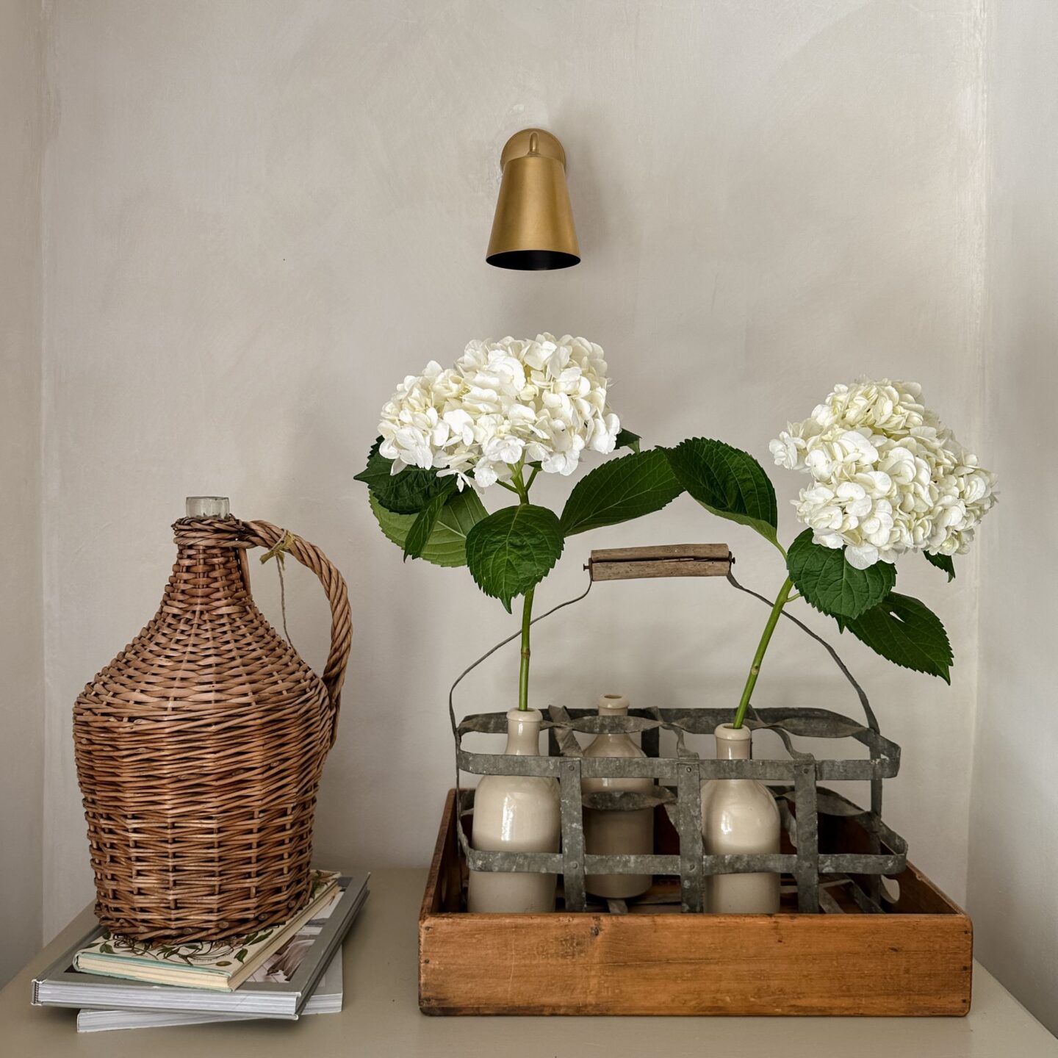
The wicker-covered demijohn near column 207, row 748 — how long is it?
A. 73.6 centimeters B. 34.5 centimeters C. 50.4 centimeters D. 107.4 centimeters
B. 34.5 centimeters
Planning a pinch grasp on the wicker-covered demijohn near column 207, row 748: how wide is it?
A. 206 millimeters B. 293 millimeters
A. 206 millimeters
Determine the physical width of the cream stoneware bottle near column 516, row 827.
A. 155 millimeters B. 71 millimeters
B. 71 millimeters
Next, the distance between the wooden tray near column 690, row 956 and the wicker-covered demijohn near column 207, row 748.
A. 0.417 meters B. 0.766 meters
A. 0.417 meters
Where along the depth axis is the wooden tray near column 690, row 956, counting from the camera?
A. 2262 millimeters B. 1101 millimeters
B. 1101 millimeters
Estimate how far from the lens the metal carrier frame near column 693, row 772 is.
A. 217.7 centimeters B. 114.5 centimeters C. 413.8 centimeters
B. 114.5 centimeters
